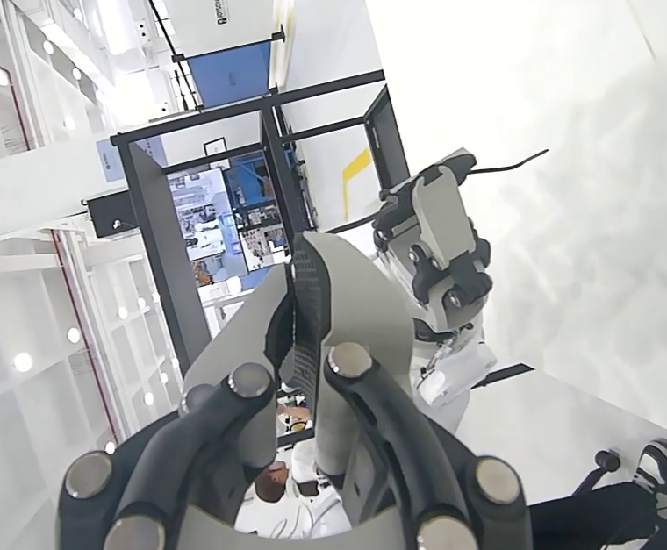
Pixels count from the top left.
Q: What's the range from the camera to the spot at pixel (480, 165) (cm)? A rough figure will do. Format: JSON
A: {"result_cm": 43}
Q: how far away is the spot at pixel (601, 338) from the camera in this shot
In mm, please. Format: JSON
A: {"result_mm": 345}
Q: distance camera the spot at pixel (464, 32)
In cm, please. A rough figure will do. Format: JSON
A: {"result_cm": 39}
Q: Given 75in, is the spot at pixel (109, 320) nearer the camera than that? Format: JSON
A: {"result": false}
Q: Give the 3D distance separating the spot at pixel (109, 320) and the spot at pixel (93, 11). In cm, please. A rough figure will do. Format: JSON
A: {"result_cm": 359}
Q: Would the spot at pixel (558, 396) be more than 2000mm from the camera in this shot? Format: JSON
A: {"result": false}
